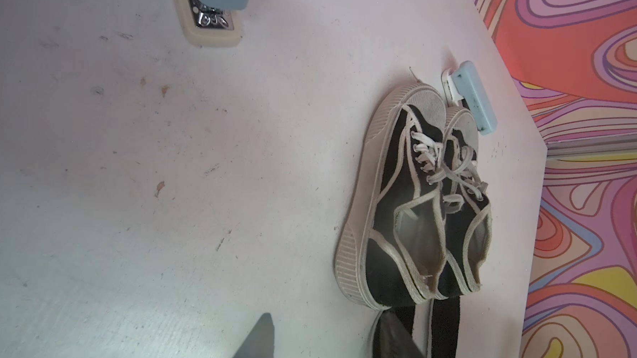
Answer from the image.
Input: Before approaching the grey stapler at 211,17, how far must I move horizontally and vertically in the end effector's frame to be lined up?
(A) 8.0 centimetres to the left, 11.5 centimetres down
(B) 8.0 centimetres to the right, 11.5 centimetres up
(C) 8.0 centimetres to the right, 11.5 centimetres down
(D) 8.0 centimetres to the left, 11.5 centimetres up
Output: (D) 8.0 centimetres to the left, 11.5 centimetres up
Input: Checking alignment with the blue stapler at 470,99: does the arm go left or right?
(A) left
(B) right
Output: (B) right
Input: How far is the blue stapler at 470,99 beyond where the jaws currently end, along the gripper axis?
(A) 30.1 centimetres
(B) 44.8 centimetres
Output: (A) 30.1 centimetres
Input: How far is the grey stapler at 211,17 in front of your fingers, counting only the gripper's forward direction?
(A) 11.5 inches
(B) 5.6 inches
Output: (B) 5.6 inches
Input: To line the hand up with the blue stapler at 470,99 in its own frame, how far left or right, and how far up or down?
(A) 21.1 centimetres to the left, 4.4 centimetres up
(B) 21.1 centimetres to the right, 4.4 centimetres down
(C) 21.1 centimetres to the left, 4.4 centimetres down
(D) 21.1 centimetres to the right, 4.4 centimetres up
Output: (D) 21.1 centimetres to the right, 4.4 centimetres up
